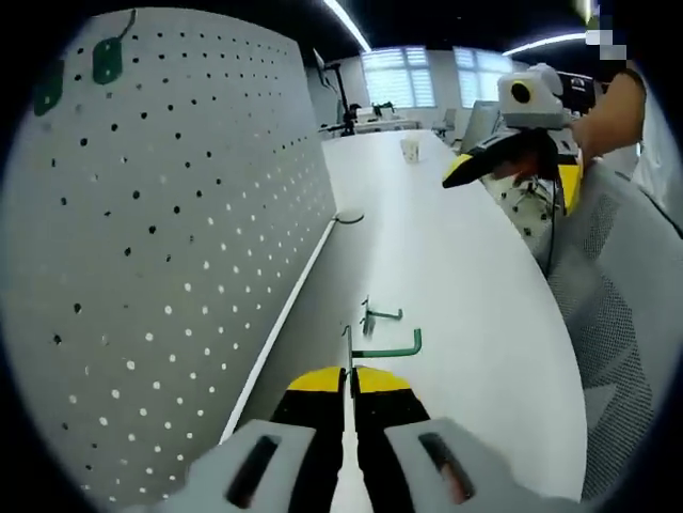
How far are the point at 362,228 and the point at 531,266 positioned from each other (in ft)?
0.983

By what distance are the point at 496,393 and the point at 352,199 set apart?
486 mm

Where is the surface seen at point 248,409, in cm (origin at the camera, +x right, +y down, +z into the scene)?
(-9.7, 15.0, 17.6)

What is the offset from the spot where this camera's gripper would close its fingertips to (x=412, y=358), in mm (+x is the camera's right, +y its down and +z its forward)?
(68, 44, 73)

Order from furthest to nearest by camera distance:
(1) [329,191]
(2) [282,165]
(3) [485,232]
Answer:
(1) [329,191] > (3) [485,232] > (2) [282,165]

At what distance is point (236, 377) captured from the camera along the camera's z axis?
18.1 cm

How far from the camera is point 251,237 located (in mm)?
215

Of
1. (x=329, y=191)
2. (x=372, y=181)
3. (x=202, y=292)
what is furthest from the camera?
(x=372, y=181)

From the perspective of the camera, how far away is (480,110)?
0.817 meters

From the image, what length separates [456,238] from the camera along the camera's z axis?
33.1cm

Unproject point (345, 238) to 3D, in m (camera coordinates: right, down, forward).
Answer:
(0.001, -0.038, 0.393)

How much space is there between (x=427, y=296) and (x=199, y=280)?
0.784 ft

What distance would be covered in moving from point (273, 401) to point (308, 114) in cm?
41.3

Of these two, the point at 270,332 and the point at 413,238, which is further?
the point at 413,238

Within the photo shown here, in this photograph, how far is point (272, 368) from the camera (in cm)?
21.5

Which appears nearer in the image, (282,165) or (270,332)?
(270,332)

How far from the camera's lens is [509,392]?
13.7 cm

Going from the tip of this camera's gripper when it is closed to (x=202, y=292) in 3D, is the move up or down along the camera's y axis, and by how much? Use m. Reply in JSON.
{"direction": "up", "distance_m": 0.025}

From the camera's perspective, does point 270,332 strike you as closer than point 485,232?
Yes

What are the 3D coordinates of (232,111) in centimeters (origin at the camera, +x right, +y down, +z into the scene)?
(-10.9, -14.5, 16.5)

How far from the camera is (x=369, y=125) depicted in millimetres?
2878

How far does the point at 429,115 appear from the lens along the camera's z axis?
4481 mm

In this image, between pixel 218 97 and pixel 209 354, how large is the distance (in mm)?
229

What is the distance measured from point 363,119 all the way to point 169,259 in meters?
3.960

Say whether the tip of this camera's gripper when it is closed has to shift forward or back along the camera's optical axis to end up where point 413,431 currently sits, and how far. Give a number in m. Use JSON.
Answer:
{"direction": "back", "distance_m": 0.075}

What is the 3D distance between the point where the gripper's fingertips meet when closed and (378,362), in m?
0.098

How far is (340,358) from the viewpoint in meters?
0.214
